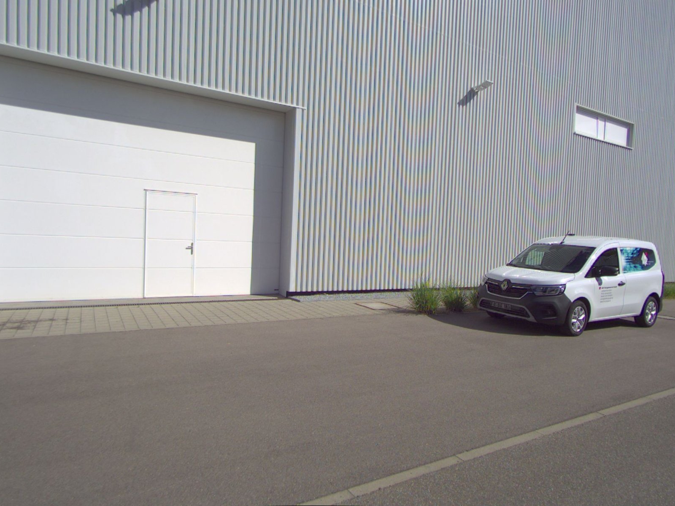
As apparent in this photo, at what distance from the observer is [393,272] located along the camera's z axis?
38.5 ft

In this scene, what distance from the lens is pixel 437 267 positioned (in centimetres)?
1259

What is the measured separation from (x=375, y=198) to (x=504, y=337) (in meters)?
5.23

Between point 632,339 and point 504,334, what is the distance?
7.60 ft

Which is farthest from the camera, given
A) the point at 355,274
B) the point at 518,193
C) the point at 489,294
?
the point at 518,193

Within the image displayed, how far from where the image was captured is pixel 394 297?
35.0 feet

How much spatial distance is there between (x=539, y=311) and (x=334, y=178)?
5478 mm

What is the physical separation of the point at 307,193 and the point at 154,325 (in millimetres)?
4989

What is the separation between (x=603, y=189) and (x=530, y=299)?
12550 mm

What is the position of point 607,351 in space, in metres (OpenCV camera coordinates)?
(4.08, 1.44, 6.50)

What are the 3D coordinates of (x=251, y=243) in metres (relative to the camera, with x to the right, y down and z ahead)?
(-2.11, -0.23, 10.07)

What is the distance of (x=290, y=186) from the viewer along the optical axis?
389 inches

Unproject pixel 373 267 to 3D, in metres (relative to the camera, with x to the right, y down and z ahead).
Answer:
(0.95, 0.36, 11.31)

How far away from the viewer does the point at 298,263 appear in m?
10.1

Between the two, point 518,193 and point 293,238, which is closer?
point 293,238

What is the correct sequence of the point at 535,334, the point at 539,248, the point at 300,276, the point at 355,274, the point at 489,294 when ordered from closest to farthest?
the point at 535,334 → the point at 489,294 → the point at 539,248 → the point at 300,276 → the point at 355,274

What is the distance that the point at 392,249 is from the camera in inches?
457

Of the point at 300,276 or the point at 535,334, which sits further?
the point at 300,276

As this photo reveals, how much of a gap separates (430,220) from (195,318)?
7.64 metres

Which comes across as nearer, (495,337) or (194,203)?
(495,337)

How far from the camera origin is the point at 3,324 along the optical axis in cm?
594

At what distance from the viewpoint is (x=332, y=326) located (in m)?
7.19

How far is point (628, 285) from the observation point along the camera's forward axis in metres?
8.74
